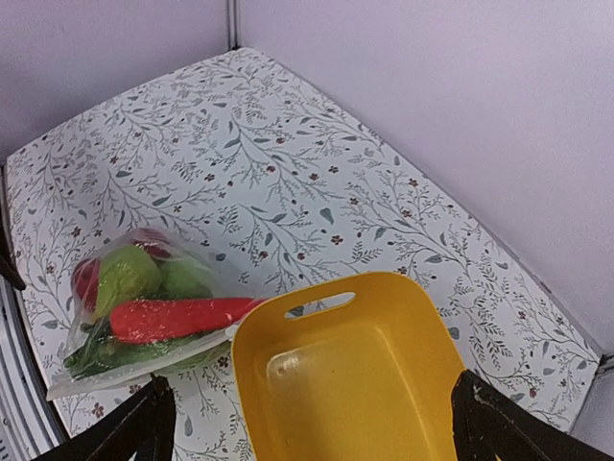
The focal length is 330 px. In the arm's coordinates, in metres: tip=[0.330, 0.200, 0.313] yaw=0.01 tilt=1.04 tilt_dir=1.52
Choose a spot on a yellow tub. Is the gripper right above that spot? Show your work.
Yellow tub: pixel (350, 381)
Spot straight below the gripper: (286, 416)
Error right in the image ≈ 0.077 m
Error up in the image ≈ 0.042 m
Image right, in the arm's axes = (cos(yaw), sin(yaw)) = (cos(0.01), sin(0.01)) = (1.000, 0.010)
Image up, in the arm's axes = (-sin(yaw), cos(yaw)) = (-0.010, 1.000)
Move = error right × image right + error up × image up = 0.077 × (1.000, 0.010) + 0.042 × (-0.010, 1.000) = (0.077, 0.043) m
New position = tip + move = (0.330, 0.200) + (0.077, 0.043) = (0.407, 0.243) m
Length of the move = √(0.077² + 0.043²) = 0.088 m
Lined up (within 0.02 m)? 0.088 ≥ 0.02, so no
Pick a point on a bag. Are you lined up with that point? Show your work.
Bag: pixel (154, 311)
Spot straight below the gripper: (286, 416)
Error right in the image ≈ -0.135 m
Error up in the image ≈ 0.089 m
Image right, in the arm's axes = (cos(yaw), sin(yaw)) = (cos(0.01), sin(0.01)) = (1.000, 0.010)
Image up, in the arm's axes = (-sin(yaw), cos(yaw)) = (-0.010, 1.000)
Move = error right × image right + error up × image up = -0.135 × (1.000, 0.010) + 0.089 × (-0.010, 1.000) = (-0.136, 0.088) m
New position = tip + move = (0.330, 0.200) + (-0.136, 0.088) = (0.194, 0.288) m
Length of the move = √((-0.136)² + 0.088²) = 0.162 m
Lined up (within 0.02 m)? 0.162 ≥ 0.02, so no
